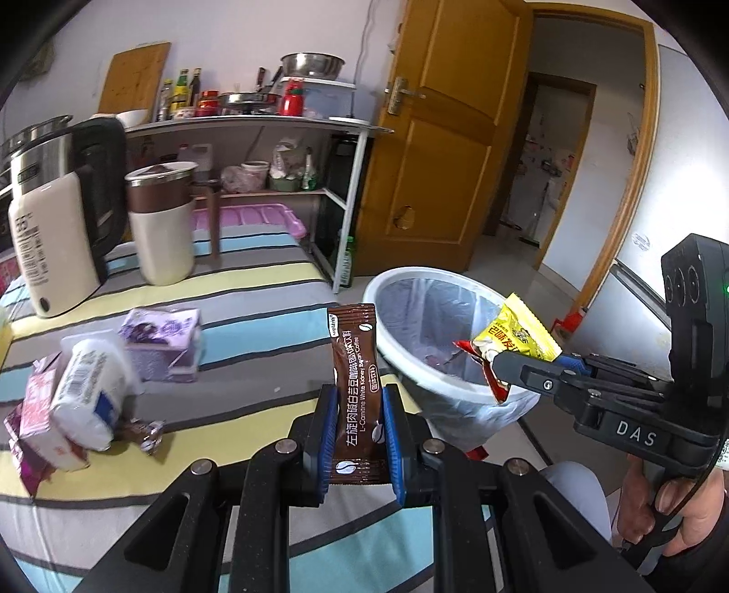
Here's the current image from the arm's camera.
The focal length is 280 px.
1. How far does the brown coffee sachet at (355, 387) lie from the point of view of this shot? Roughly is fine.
About 12 centimeters.
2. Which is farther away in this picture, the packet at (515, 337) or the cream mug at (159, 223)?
The cream mug.
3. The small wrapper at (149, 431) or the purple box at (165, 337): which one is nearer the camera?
The small wrapper.
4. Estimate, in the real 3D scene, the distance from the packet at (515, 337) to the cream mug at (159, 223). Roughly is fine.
About 34 centimeters.
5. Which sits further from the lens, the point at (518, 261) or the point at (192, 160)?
The point at (518, 261).
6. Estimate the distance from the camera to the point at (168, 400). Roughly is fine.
About 17 centimeters.
